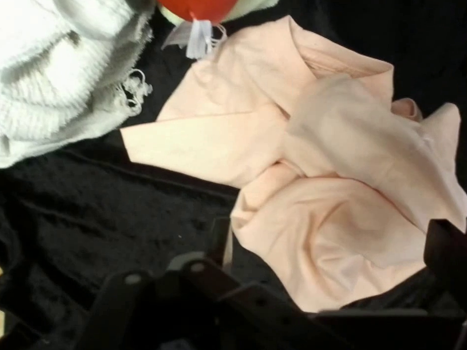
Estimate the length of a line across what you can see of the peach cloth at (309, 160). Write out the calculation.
Actual size: about 19.6 cm
Edges: (239, 241), (392, 66)
Size in pixels = sqrt((392 - 239)^2 + (241 - 66)^2) = 232 px
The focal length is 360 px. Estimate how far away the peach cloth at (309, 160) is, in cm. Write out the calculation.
Distance from the camera = focal length * actual size / size in pixels = 360 * 19.6 / 232 = 30.4 cm
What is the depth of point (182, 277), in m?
0.110
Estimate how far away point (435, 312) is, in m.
0.365
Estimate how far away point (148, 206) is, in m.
0.372
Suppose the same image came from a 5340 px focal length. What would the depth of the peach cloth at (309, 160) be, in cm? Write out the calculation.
Distance from the camera = focal length * actual size / size in pixels = 5340 * 19.6 / 232 = 451.1 cm
